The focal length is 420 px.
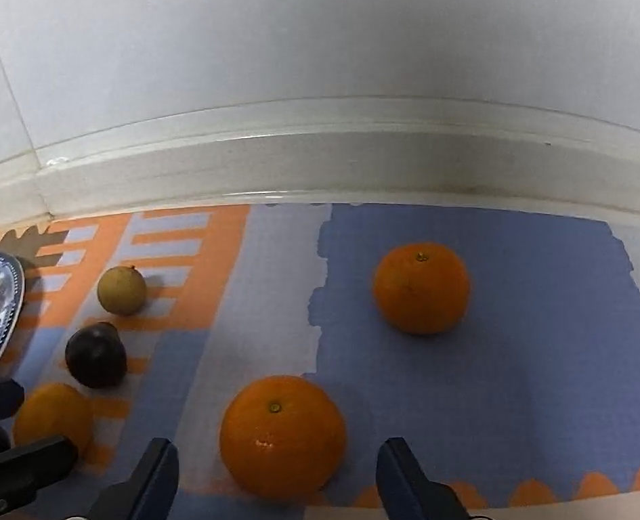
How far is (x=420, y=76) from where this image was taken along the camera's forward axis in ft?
0.807

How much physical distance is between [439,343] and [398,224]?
0.089 meters

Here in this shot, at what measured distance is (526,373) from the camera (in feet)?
0.512

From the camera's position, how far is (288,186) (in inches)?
11.19

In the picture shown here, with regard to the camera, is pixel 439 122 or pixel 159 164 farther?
pixel 159 164

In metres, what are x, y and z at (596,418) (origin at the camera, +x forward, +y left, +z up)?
(0.135, -0.116, -0.058)

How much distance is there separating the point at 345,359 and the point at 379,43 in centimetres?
19.2

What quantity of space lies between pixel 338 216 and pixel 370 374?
114 millimetres

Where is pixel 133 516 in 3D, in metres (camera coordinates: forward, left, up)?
(0.069, 0.039, -0.053)

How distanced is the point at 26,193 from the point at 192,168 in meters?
0.162

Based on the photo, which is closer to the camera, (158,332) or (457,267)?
(457,267)

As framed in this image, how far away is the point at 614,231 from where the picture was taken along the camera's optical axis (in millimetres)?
231

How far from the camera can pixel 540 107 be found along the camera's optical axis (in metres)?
0.245

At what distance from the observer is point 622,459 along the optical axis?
0.119 m

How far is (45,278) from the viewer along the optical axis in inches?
9.23

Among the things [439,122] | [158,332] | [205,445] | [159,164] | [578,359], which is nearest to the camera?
[205,445]

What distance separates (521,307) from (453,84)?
149mm

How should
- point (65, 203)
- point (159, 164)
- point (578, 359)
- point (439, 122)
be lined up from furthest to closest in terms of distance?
point (65, 203) > point (159, 164) > point (439, 122) > point (578, 359)

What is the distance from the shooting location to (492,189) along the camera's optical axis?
0.886 ft

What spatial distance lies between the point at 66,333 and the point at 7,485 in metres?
0.115

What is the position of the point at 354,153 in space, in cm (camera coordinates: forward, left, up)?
(26.8, -2.3, 7.0)

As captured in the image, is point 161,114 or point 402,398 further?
point 161,114

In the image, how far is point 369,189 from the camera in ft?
0.909
